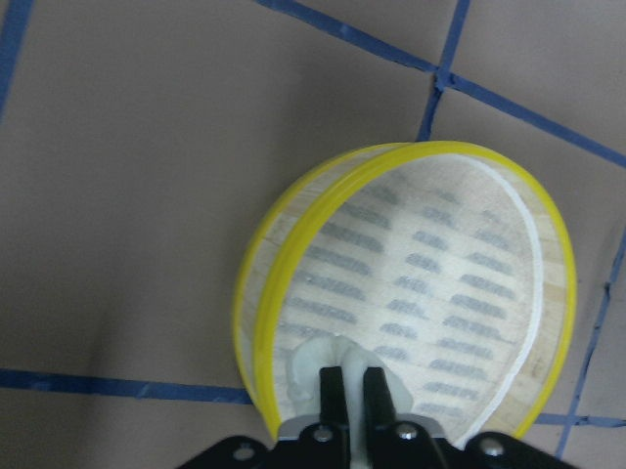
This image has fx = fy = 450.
A string stretched from the surface at [208, 222] to the bun seen at [316, 361] would measure 129 millimeters.
Relative to the camera, the bun seen at [316, 361] sits at a depth of 168 millimeters.
Of the surface at [549, 18] and the surface at [64, 115], the shallower in depth is the surface at [64, 115].
The nearer to the camera, of the surface at [522, 357] and the surface at [40, 54], is the surface at [40, 54].
The camera sees the surface at [560, 302] at a depth of 302 millimeters.
